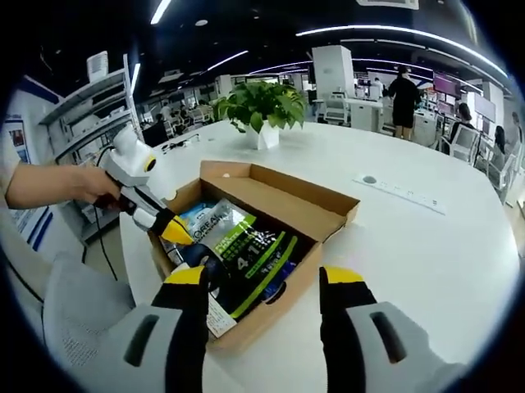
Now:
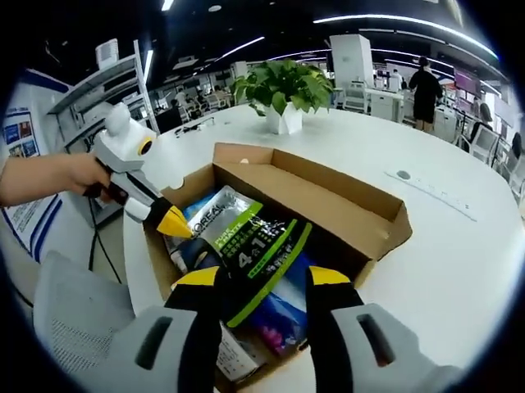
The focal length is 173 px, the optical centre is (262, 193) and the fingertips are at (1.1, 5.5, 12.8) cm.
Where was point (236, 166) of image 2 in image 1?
[220, 180]
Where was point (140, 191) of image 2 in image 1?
[146, 203]
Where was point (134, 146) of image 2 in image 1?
[141, 164]
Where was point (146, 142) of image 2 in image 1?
[151, 161]
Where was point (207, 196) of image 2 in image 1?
[196, 206]
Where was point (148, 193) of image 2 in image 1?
[153, 205]
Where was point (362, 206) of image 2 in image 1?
[325, 208]
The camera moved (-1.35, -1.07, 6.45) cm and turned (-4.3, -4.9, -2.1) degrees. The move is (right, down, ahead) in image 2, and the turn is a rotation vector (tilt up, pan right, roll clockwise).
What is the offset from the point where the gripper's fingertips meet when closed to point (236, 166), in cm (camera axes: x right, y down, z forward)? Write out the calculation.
Same point in image 1: (220, 180)
Lens distortion: small
Corrected for the turn = (220, 180) rotated by (4.3, 4.9, 2.1) degrees = (236, 166)
Disparity in x = 236 − 236 = 0 px, too small to triangulate
Estimated depth ≈ 31.3 cm
Right of the camera = (x − centre x) × depth / focal length = (236 − 262) × 31.3 / 173 = -4.7 cm
Down from the camera = (y − centre y) × depth / focal length = (166 − 193) × 31.3 / 173 = -4.9 cm
Offset = (right, down, depth) − fingertips = (-4.7, -4.9, 31.3) − (1.1, 5.5, 12.8) = (-5.8, -10.4, 18.5) cm
Between the fingers? no
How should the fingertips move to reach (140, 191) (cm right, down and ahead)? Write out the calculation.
Same point in image 1: (146, 203)
Lens distortion: too large to triangulate
Estimated depth ≈ 17.6 cm
Right of the camera ≈ -15.2 cm
Down from the camera ≈ -0.2 cm
Offset = (right, down, depth) − fingertips = (-15.2, -0.2, 17.6) − (1.1, 5.5, 12.8) = (-16.3, -5.7, 4.8) cm
Between the fingers? no
